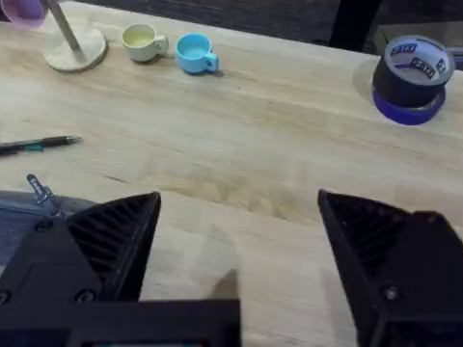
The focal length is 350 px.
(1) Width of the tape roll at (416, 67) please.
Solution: approximately 0.088 meters
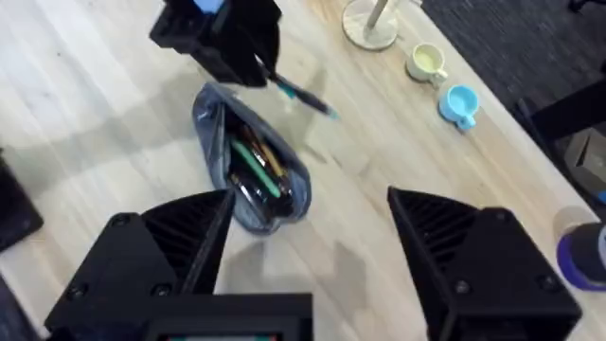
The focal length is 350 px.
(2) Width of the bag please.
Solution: approximately 0.101 meters
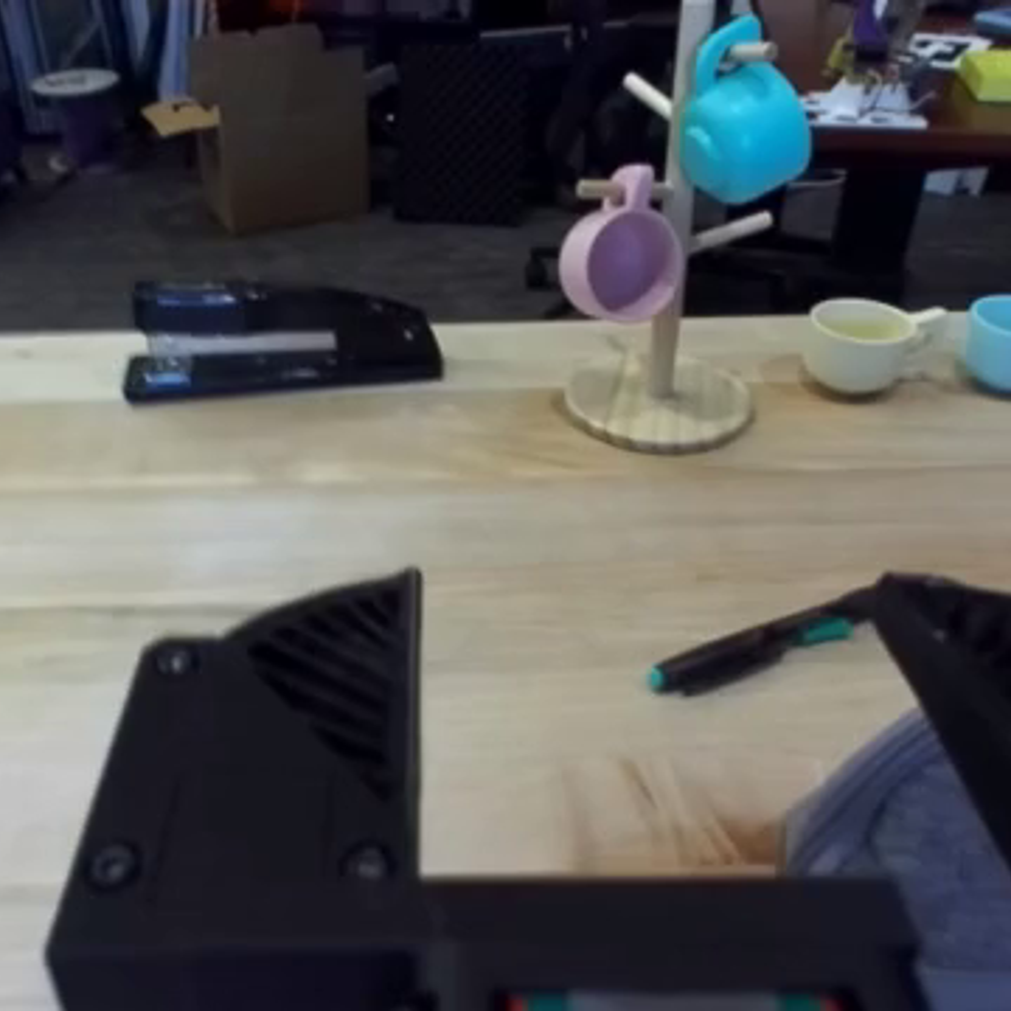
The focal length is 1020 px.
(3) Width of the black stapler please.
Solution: approximately 0.058 meters
